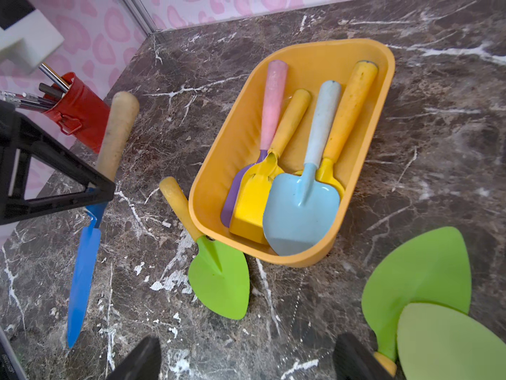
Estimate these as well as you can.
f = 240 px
So in this frame, is the shallow yellow-orange plastic storage box at (320,61) off to the right or the left of the gripper?
=> right
Moving the gripper 410mm ahead, are its fingertips left short of the yellow shovel at (258,178)?
=> no
Horizontal position check: is the blue-bladed toy shovel at (125,104) right or left of the yellow shovel at (258,178) in the image?
=> left
To get to the shallow yellow-orange plastic storage box at (320,61), what vertical direction in the photo does the yellow shovel at (258,178) need to move in?
=> up
Is the shallow yellow-orange plastic storage box at (320,61) farther from the camera than the blue-bladed toy shovel at (125,104)? Answer farther if so, closer if not.
=> farther
